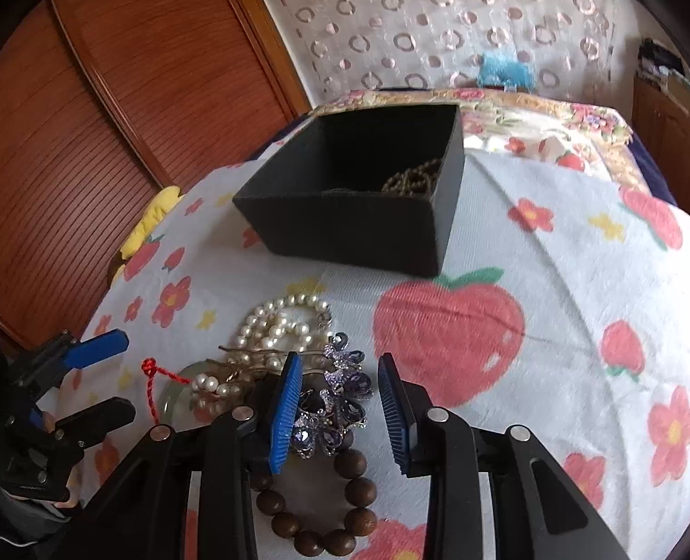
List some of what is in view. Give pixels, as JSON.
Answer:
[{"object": "dark beaded chain", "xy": [414, 180]}]

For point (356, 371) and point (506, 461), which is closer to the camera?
point (506, 461)

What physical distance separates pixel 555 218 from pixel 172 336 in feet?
0.991

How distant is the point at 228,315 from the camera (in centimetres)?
18.5

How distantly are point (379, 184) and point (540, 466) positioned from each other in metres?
0.236

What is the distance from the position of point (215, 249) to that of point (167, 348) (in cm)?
10.4

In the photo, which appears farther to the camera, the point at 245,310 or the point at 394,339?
the point at 245,310

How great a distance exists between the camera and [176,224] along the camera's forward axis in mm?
324

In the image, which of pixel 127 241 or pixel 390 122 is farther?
pixel 127 241

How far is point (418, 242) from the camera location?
0.432 ft

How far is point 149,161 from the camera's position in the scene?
2.155 feet

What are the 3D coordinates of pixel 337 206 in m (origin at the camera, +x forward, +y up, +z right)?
(0.135, 0.036, -0.003)

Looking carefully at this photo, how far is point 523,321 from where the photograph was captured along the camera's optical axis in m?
0.119

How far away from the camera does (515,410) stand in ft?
0.315

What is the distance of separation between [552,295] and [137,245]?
0.705 meters

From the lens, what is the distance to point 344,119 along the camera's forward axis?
0.214m

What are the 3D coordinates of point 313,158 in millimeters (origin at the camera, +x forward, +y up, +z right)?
(224, 106, -27)

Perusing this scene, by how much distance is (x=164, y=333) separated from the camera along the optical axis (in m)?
0.197
